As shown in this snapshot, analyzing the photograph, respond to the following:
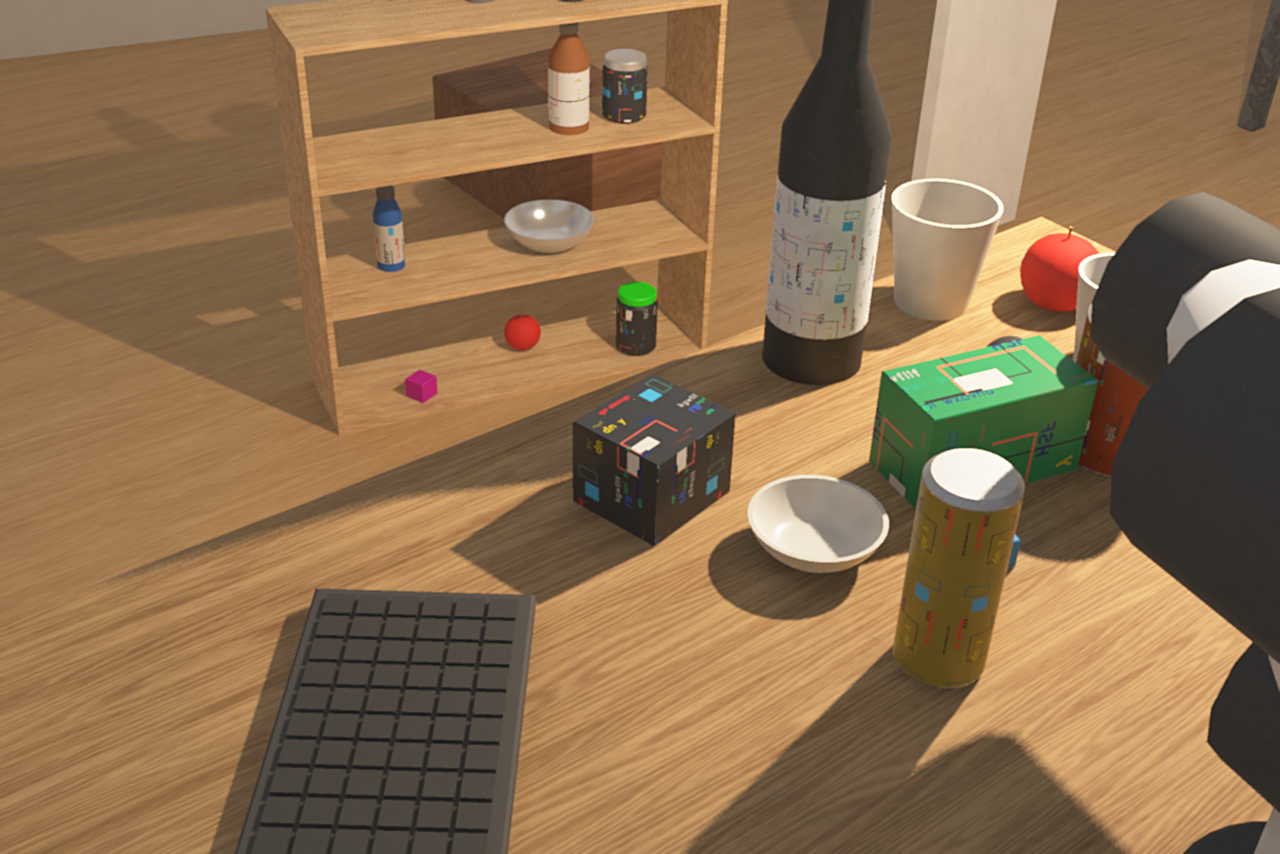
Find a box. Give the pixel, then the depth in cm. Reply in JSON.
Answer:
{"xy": [652, 458], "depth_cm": 87.6}

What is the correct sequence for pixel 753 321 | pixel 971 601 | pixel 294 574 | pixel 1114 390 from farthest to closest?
pixel 753 321 → pixel 1114 390 → pixel 294 574 → pixel 971 601

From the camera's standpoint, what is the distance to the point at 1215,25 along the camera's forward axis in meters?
4.118

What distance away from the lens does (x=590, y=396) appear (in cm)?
104.7

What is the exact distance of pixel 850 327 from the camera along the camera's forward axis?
1.046 metres

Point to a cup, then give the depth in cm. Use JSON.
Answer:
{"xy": [939, 250], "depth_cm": 110.5}

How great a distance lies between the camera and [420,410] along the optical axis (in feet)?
7.830

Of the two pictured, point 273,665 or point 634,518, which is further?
point 634,518

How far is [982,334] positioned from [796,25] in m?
3.084

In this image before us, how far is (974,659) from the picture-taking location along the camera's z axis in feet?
2.616

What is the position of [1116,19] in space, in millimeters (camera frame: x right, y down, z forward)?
(1373, -1174, 4140)

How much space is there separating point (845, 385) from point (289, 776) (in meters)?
0.519

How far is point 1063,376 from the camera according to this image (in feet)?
3.105

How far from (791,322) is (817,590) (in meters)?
0.243

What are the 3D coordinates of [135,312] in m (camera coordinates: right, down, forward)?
(-0.929, -0.211, 2.645)

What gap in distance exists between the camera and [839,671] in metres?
0.820

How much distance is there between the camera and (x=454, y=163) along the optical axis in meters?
2.185

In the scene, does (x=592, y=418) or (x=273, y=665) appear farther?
(x=592, y=418)

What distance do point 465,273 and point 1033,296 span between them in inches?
52.66
